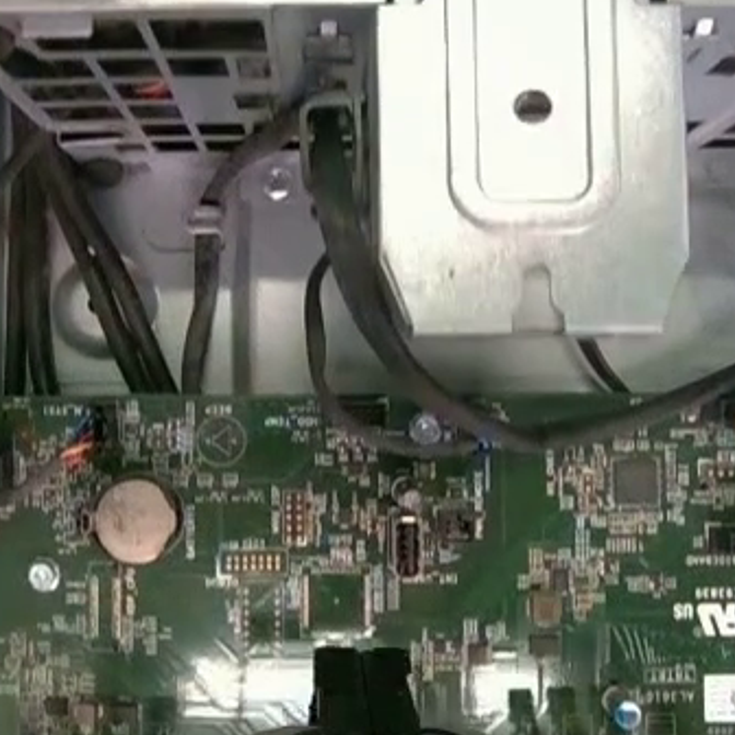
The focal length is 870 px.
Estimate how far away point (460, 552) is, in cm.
21.3
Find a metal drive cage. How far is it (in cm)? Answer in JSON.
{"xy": [523, 77], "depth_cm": 13.5}
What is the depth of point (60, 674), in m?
0.212
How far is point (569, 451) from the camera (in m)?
0.213
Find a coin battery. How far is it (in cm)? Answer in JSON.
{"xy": [136, 519], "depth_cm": 20.8}
